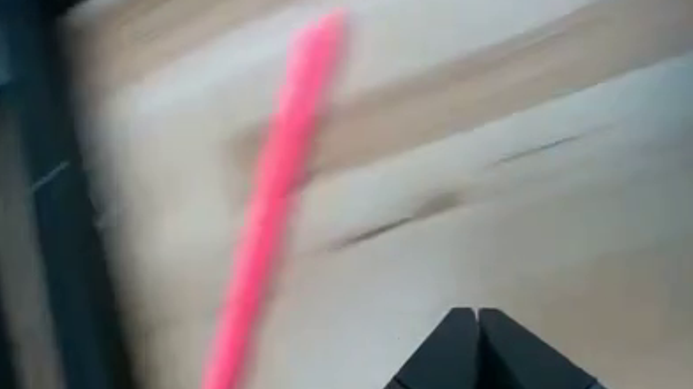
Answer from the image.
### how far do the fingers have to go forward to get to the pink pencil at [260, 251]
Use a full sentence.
The forward distance from the fingertips along the approach axis to the pink pencil at [260, 251] is 0.071 metres.

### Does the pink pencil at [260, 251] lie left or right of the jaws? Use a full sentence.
To reach the pink pencil at [260, 251], the hand has to go left.

